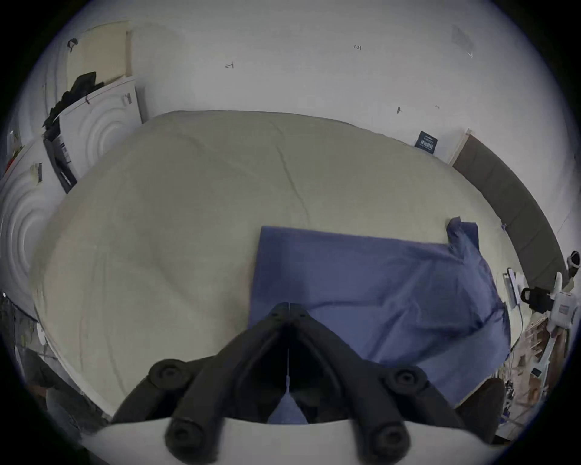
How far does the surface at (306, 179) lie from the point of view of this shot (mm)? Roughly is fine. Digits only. 354
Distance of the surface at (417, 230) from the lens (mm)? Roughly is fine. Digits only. 314
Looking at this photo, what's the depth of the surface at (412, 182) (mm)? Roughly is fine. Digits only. 452
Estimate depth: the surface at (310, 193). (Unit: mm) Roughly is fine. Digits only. 325
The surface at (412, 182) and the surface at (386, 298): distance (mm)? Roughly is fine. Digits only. 440
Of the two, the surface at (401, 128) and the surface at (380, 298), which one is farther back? surface at (401, 128)
